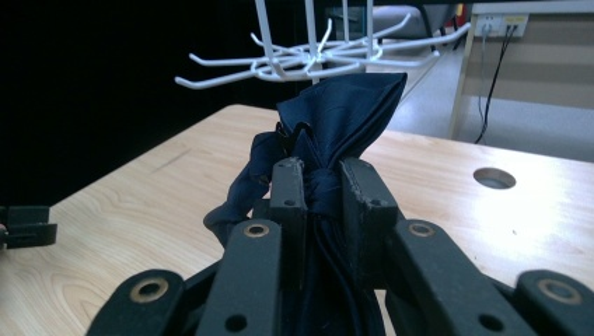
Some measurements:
Less than 5 m from the camera: is that where point 437,20 is? (yes/no)

Yes.

Quick check: how far is point 66,237 from point 405,269 in meters? Tell me briefly.

They're about 0.47 m apart.

I want to know how far point 405,269 is from the camera. [meters] Tell me briefly.

About 0.06 m from the camera.

